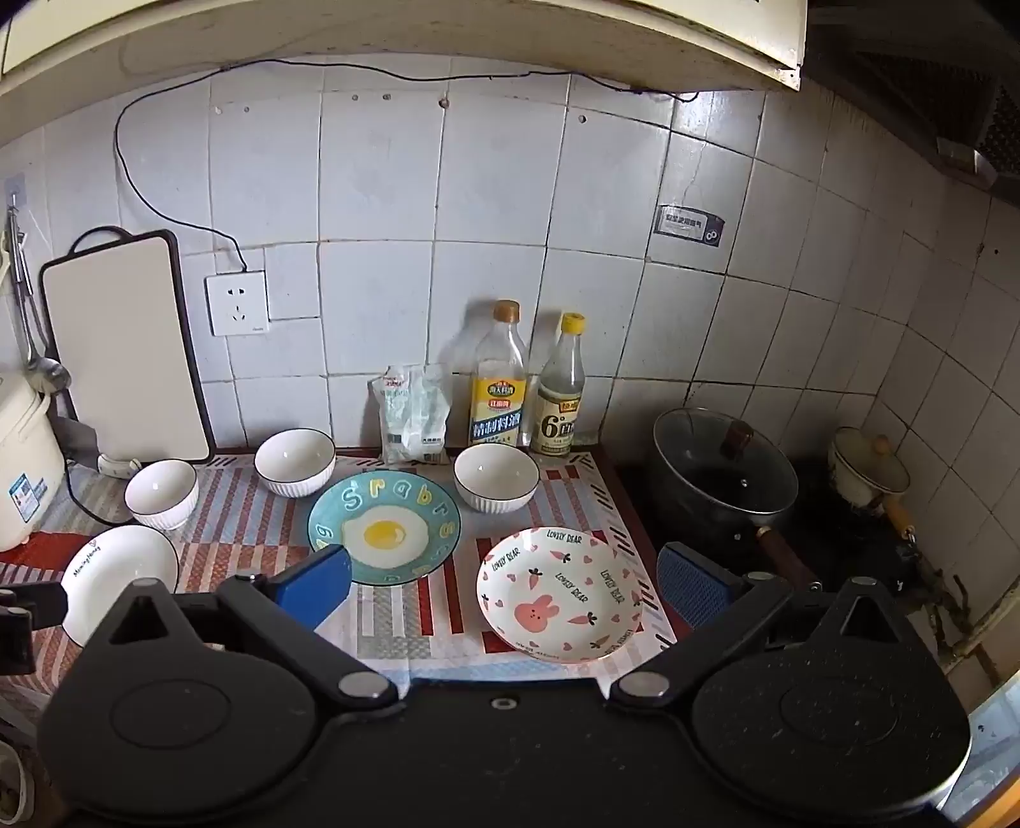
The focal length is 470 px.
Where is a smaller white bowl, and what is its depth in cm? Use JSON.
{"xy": [494, 476], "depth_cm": 67.7}
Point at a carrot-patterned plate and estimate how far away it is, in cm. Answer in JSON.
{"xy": [558, 593], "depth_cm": 55.4}
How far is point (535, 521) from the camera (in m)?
0.657
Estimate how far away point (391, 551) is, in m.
0.578
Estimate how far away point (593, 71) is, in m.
0.429
